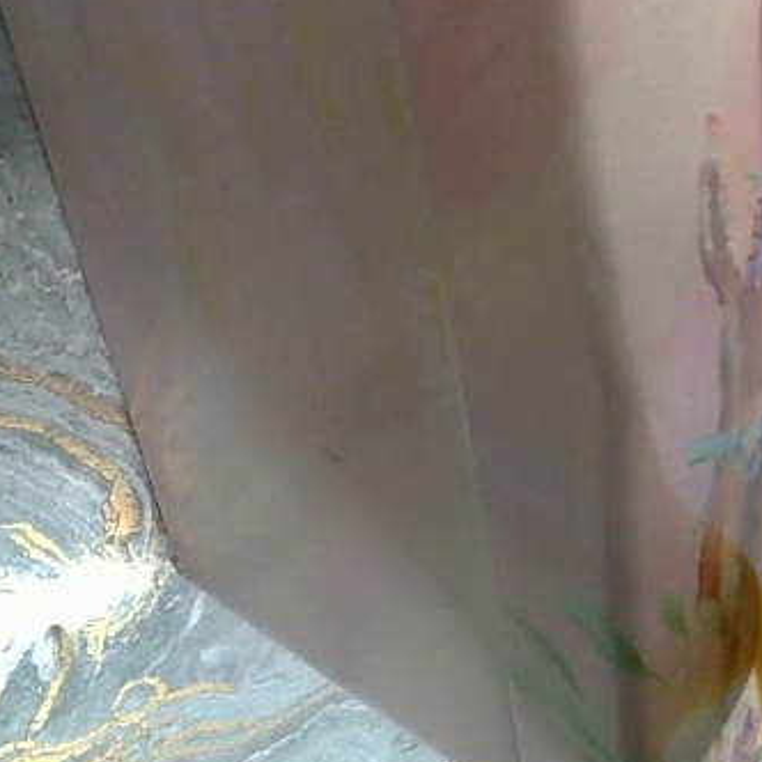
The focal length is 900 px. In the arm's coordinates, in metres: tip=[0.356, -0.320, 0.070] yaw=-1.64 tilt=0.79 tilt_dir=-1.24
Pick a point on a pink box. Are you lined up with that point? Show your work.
Pink box: at (331, 191)
Spot straight below the gripper: (78, 475)
Error right in the picture ≈ -0.005 m (measured parallel to the ground, though from here the point appears right of the landing spot)
Error up in the picture ≈ 0.045 m
Picture right, in the arm's axes = (cos(yaw), sin(yaw)) = (cos(-1.64), sin(-1.64)) = (-0.069, -0.998)
Picture up, in the arm's axes = (-sin(yaw), cos(yaw)) = (0.998, -0.069)
Move = error right * picture right + error up * picture up = -0.005 * (-0.069, -0.998) + 0.045 * (0.998, -0.069) = (0.045, 0.002) m
Target = tip + move = (0.356, -0.320) + (0.045, 0.002) = (0.401, -0.318) m
Distance to move = sqrt(0.045^2 + 0.002^2) = 0.045 m
Lined up (within 0.02 m)? 0.045 >= 0.02, so no
